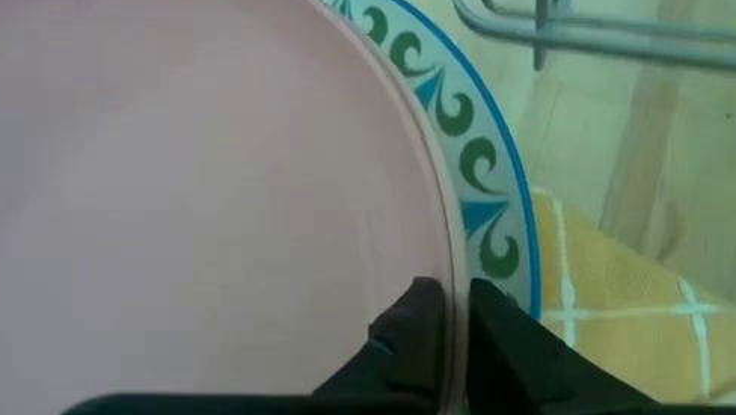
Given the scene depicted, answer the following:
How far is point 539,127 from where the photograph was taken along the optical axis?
0.158 meters

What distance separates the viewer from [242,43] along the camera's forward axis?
0.445 ft

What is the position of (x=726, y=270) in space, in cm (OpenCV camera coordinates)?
(10.2, 1.8, 13.3)

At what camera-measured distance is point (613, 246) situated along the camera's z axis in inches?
4.77

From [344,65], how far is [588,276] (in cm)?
7.9

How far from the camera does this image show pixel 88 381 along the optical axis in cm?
14.4

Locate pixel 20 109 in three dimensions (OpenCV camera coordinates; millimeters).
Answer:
(-111, -31, 160)

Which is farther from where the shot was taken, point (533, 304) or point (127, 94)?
point (127, 94)

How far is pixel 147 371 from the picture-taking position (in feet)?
0.461

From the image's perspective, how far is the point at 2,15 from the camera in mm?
153

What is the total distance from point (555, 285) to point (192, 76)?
0.116 meters

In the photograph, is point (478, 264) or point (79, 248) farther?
point (79, 248)

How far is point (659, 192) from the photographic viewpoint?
143mm

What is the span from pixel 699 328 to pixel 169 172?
14.8 centimetres

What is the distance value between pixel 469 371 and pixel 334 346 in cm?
4.8

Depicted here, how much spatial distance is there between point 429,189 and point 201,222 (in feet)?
0.239

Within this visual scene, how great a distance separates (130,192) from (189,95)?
0.035 meters

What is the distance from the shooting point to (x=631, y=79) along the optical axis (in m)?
0.154

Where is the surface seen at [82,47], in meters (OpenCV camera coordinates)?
(-0.088, -0.049, 0.154)

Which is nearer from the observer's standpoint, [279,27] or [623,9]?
[279,27]

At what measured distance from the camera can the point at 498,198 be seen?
11.8cm
